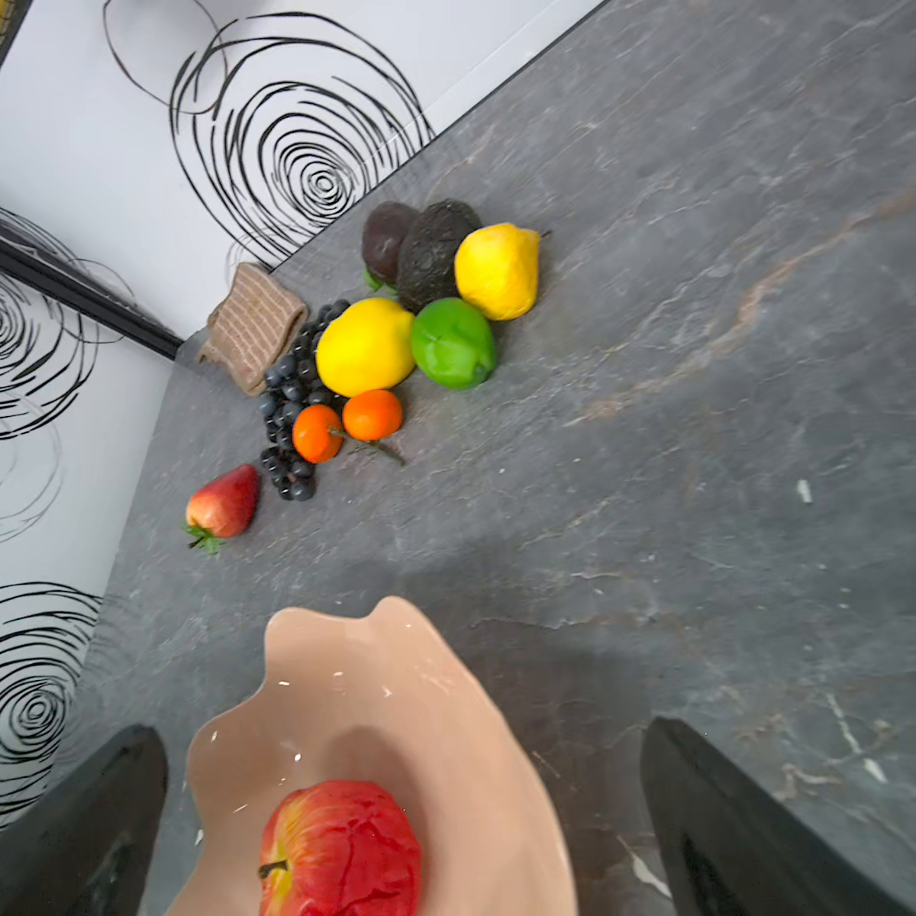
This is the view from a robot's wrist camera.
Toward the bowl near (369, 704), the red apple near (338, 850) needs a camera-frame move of 1 cm right, 3 cm up and 6 cm forward.
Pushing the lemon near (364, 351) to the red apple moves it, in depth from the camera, closer
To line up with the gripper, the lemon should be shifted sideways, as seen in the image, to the right.
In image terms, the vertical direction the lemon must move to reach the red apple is down.
